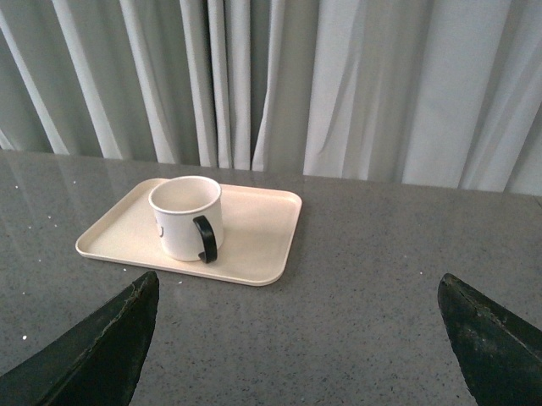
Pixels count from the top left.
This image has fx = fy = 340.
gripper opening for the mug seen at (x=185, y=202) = 8.4 cm
